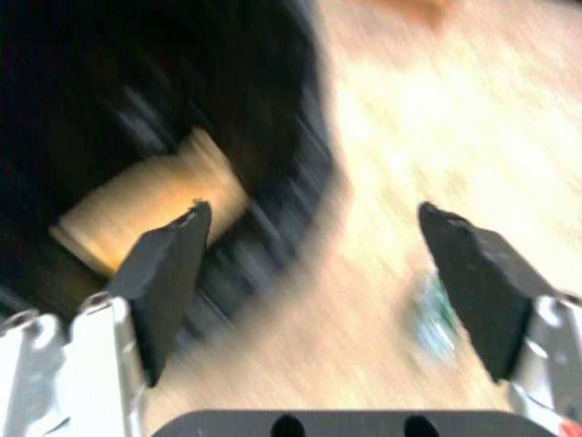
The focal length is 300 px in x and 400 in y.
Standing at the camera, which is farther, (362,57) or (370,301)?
(362,57)

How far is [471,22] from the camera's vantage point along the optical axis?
2.756 ft

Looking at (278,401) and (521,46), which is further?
(521,46)

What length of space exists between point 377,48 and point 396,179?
35.0cm

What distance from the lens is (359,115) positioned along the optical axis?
0.668 m

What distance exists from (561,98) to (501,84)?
0.416ft

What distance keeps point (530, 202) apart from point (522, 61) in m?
0.375

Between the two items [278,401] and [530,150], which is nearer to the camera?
[278,401]

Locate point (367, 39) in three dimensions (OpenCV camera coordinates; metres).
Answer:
(0.208, -0.372, 0.806)

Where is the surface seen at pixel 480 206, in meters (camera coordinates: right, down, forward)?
(0.353, -0.020, 0.550)

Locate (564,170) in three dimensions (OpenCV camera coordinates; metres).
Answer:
(0.544, -0.075, 0.587)

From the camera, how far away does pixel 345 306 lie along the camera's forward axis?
467 millimetres

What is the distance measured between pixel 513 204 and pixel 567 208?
96 millimetres

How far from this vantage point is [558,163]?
1.952ft

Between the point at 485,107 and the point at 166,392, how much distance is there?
2.543 ft

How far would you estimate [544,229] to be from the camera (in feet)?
1.722

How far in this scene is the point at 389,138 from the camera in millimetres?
633

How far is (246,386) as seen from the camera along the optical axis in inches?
16.37

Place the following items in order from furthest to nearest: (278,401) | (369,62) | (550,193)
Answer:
(369,62)
(550,193)
(278,401)

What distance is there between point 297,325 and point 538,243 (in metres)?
0.435

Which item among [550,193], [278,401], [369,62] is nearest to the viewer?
[278,401]

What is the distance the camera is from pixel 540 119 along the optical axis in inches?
25.70

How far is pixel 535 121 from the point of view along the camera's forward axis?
651 mm
